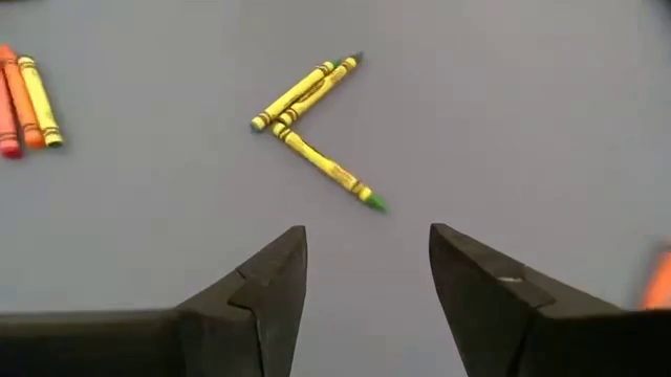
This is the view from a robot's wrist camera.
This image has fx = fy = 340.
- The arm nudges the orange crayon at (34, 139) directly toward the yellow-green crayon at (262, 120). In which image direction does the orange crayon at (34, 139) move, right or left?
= right
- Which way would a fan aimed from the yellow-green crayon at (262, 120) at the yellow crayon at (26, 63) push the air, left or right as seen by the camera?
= left
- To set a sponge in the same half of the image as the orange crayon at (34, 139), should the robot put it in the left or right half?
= left
